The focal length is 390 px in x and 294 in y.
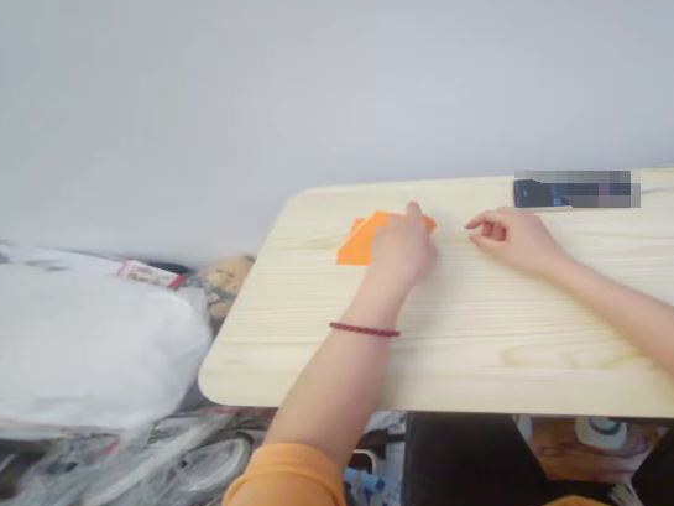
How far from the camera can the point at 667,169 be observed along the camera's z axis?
0.41m

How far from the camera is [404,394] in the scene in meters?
0.33

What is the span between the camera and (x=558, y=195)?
16.83 inches

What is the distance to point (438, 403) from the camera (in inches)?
12.35

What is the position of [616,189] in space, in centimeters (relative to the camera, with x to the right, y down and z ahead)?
(31.2, -10.1, 38.9)

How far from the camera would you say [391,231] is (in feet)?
1.32

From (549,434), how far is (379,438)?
0.40m

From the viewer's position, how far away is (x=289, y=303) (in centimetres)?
47.7

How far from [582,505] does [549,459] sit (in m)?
0.52

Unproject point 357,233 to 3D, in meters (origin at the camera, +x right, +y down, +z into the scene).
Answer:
(0.028, -0.033, 0.521)

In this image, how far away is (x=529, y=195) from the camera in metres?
0.46

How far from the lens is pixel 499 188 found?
19.17 inches

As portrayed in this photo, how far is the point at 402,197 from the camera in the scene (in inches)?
21.33

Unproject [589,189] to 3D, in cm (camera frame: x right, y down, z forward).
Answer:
(28.6, -10.3, 40.6)
